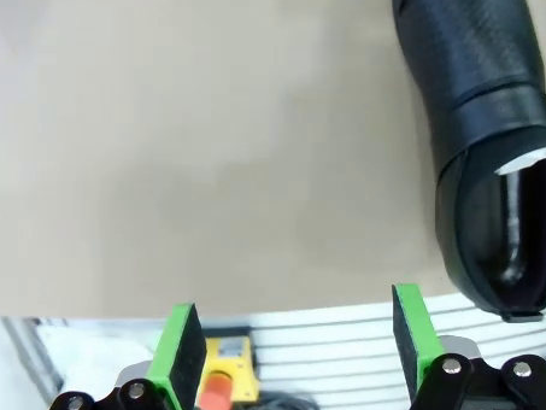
The shoe at pixel (475,72) appears at a camera distance of 20.0 centimetres.
Between the surface at (389,70) and the surface at (294,340), the one that lies farther from the camera is the surface at (294,340).
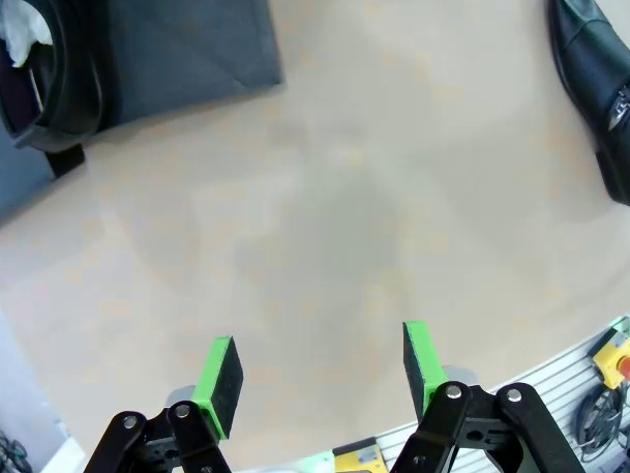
The shoe at pixel (40,69) appears at a camera distance of 21.5 centimetres.
Between the stand at pixel (191,48) and the surface at (320,456), the one that lies farther from the camera is the surface at (320,456).
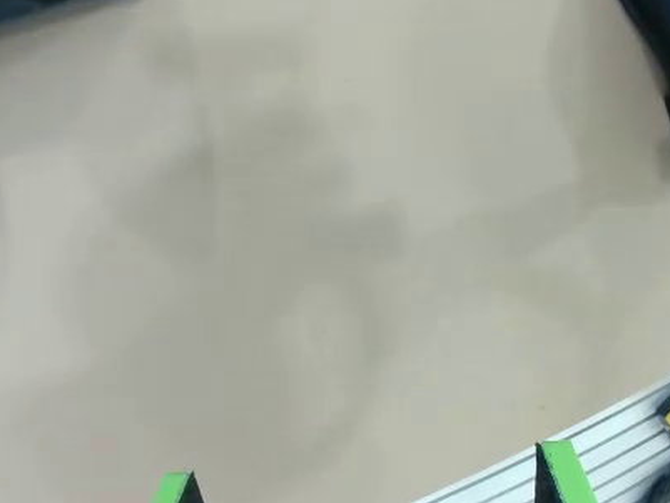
The surface at (655,226) appears at a camera distance of 40.5 centimetres.
Between the surface at (572,502) and the surface at (289,177), the one that lies farther from the camera is the surface at (289,177).
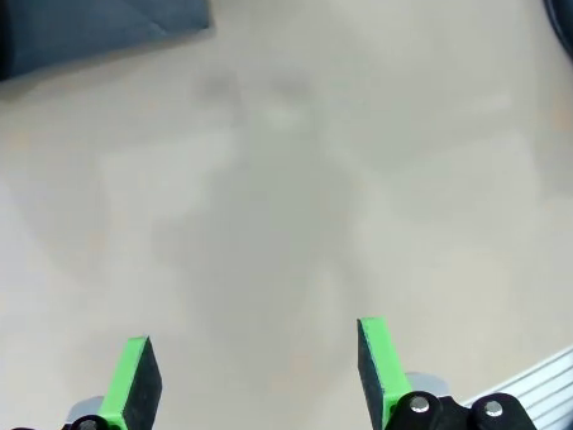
The surface at (148,272) appears at a camera distance of 35.0 centimetres.
